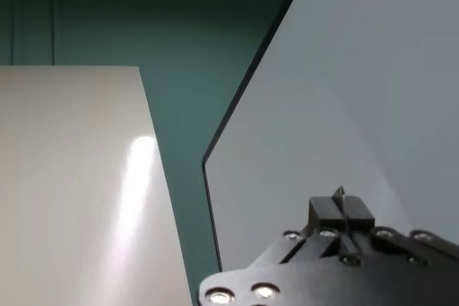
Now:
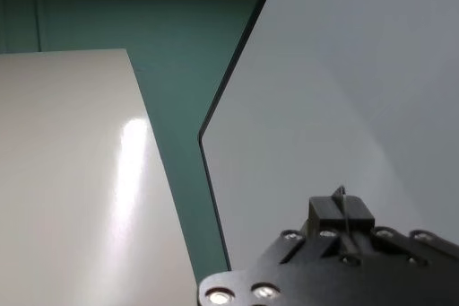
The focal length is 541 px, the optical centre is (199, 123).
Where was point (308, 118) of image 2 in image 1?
[310, 155]
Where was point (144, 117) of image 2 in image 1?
[152, 136]
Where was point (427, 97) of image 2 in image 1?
[427, 147]
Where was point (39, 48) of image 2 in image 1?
[53, 62]
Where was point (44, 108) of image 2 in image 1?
[53, 121]
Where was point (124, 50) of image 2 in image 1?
[136, 68]
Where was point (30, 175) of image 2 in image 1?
[34, 188]
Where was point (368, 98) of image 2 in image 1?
[370, 141]
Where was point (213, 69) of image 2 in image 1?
[224, 91]
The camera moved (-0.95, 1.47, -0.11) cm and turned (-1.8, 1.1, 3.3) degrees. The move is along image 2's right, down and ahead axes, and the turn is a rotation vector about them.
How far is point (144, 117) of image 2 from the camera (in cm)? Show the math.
In image 1: (152, 136)
Lens distortion: small
Corrected for the turn = (152, 136) rotated by (1.8, -1.1, -3.3) degrees = (142, 122)
Disparity in y = 122 − 117 = 5 px, too small to triangulate
Depth by eye ≈ 164.4 cm
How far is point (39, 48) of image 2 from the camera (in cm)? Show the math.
In image 1: (53, 62)
Lens distortion: small
Corrected for the turn = (53, 62) rotated by (1.8, -1.1, -3.3) degrees = (37, 53)
Disparity in y = 53 − 48 = 5 px, too small to triangulate
Depth by eye ≈ 185.1 cm
